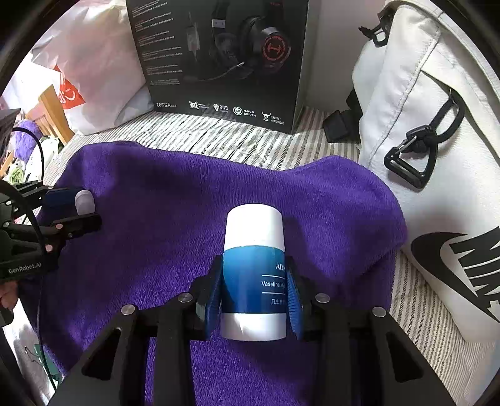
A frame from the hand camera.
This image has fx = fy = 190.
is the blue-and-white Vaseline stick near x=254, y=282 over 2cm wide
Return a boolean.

True

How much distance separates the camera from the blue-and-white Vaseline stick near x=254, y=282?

Roughly 88mm from the viewpoint.

